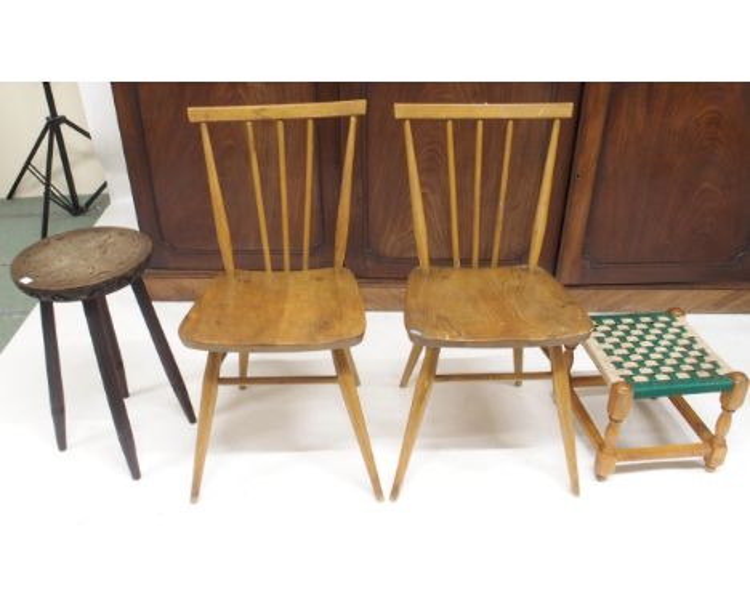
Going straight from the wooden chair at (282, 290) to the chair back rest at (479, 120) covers 0.59 meters.
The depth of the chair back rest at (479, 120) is 1.87 meters.
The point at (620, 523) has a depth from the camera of 1.86 meters.
